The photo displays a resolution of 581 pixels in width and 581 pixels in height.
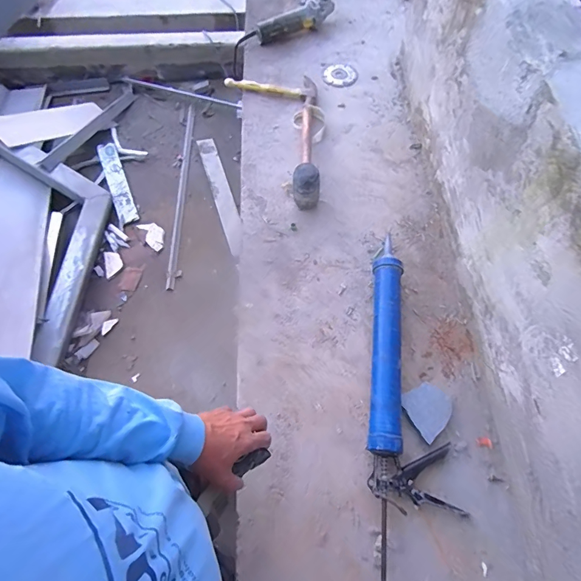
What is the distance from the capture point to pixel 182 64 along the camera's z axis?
224.0 centimetres

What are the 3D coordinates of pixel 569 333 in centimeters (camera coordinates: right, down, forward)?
(37.0, 5.7, 51.1)

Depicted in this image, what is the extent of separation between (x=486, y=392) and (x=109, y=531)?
681 millimetres

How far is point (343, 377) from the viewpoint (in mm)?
749

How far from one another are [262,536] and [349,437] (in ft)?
0.713

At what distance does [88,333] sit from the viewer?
158.4 cm

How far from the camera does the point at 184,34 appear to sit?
2206 millimetres

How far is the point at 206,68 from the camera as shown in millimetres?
2231

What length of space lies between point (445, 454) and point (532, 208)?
43.0cm

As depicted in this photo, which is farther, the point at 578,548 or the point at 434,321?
the point at 434,321

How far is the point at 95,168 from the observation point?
203.0cm

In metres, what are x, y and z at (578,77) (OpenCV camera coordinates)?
(0.394, -0.291, 0.527)

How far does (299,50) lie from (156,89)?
1438 millimetres

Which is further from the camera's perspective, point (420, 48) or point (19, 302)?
point (19, 302)

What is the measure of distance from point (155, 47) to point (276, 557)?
252.9 centimetres

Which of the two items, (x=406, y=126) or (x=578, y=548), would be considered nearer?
(x=578, y=548)

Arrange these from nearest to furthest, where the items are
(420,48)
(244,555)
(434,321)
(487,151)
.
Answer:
1. (244,555)
2. (487,151)
3. (434,321)
4. (420,48)

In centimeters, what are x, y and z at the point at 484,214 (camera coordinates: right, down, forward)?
(35.7, -14.0, 71.2)

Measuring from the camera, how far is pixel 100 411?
413 millimetres

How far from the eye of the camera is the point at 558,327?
0.531 m

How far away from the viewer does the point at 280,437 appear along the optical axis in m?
0.701

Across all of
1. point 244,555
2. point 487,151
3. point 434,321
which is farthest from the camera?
point 434,321

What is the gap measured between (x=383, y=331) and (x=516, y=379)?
0.749ft
